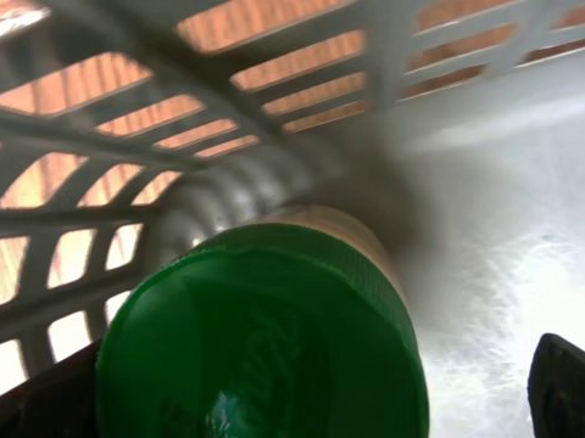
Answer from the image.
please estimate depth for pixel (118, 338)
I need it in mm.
Roughly 75 millimeters from the viewpoint.

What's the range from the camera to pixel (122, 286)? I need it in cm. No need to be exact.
About 15 centimeters from the camera.

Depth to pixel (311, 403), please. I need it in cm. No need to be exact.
I'd estimate 7 centimeters.

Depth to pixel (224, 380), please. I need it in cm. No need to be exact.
Looks like 7 centimeters.

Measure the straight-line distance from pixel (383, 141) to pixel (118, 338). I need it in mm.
About 108 millimeters.

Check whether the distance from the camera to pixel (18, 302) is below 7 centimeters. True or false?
False

